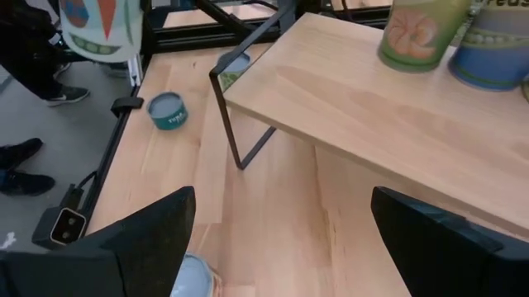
Query: Imagine someone sliding the teal can at 166,107 over to the blue-lidded can at 489,63. Right or left, in the image?
Result: right
Query: Would carrying the blue-lidded can at 489,63 to the teal can at 166,107 move it farther from the camera or closer to the camera?
Result: farther
Query: In the image, which vertical direction moves the gripper toward the blue-lidded can at 489,63?
Result: up
